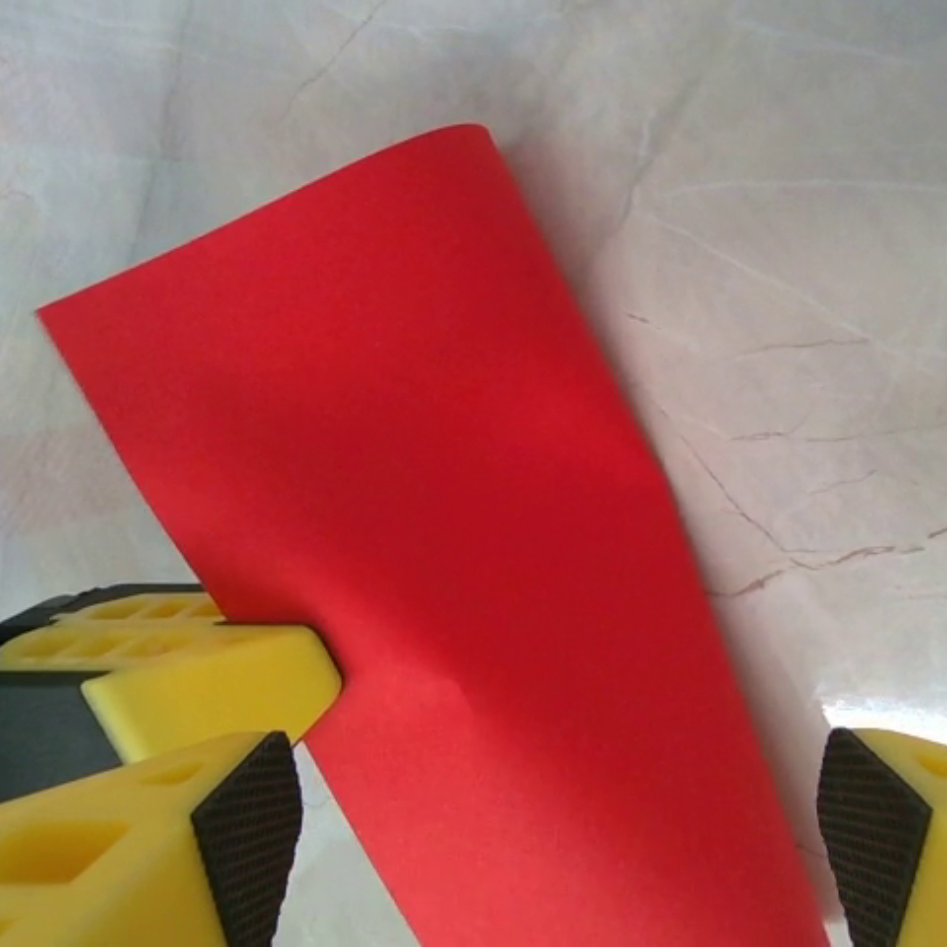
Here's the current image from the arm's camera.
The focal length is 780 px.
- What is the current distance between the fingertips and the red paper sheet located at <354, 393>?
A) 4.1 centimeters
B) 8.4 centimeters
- B
